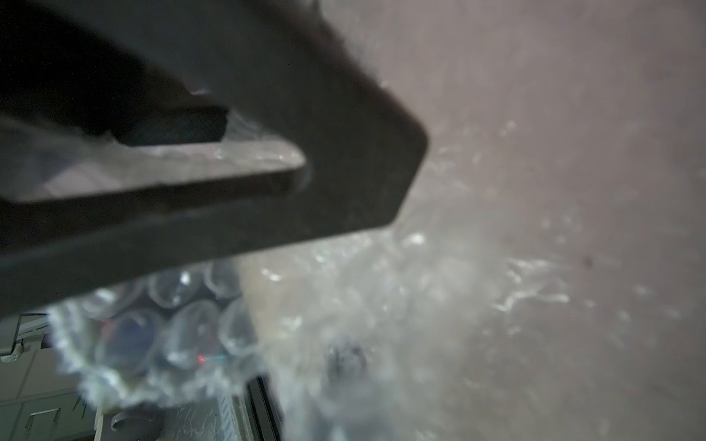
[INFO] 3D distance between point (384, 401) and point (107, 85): 22.9 cm.
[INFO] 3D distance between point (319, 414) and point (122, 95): 10.5 cm.
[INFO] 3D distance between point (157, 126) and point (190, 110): 1.2 cm.
